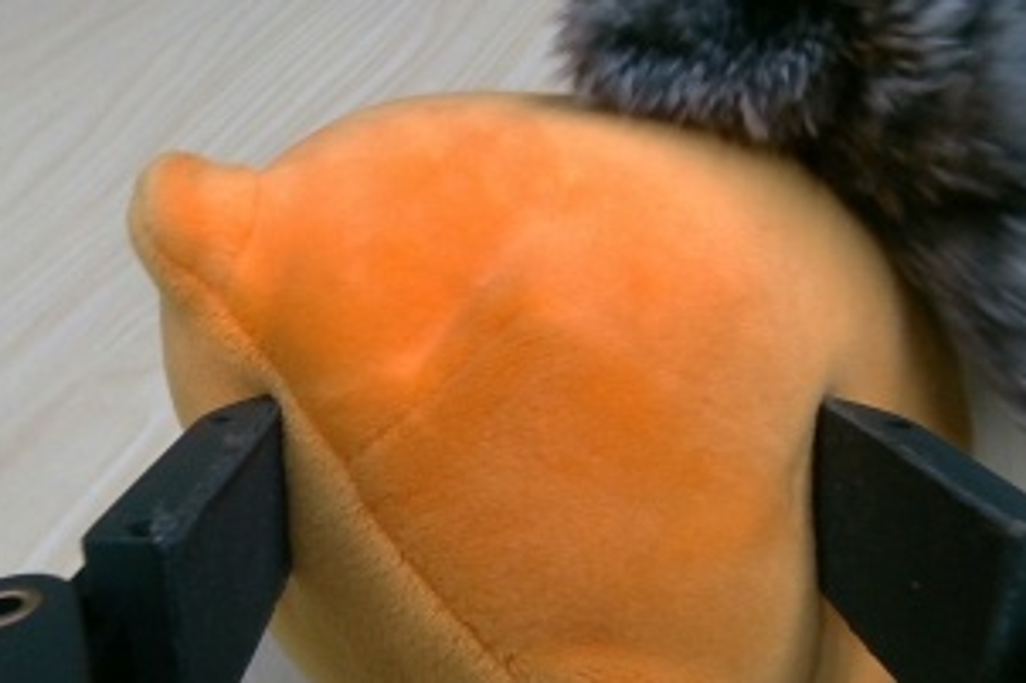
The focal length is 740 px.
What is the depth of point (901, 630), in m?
0.076
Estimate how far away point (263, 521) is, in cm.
8.3
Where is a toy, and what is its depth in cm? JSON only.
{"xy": [983, 107], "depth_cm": 9.1}
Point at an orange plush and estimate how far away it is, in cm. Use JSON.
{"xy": [548, 300], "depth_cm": 8.4}
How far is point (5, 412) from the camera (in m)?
0.208
